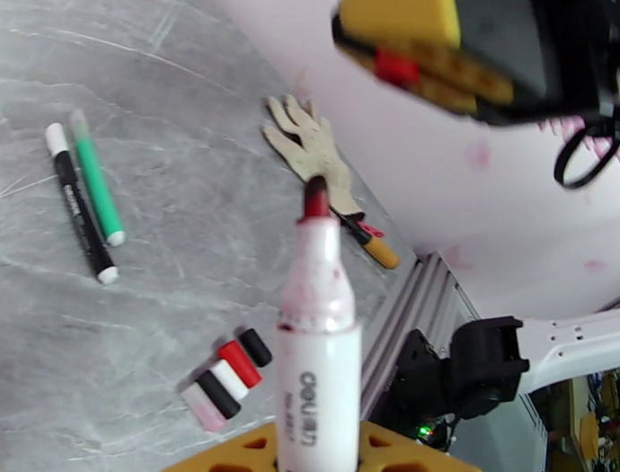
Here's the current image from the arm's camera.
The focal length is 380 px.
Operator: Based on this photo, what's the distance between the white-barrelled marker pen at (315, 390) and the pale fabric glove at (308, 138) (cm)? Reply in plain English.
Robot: It comes to 46 cm.
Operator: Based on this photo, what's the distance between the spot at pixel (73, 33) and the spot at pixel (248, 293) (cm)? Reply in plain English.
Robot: It comes to 36 cm.
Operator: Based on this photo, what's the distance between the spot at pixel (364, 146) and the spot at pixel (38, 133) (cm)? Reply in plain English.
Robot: It comes to 50 cm.
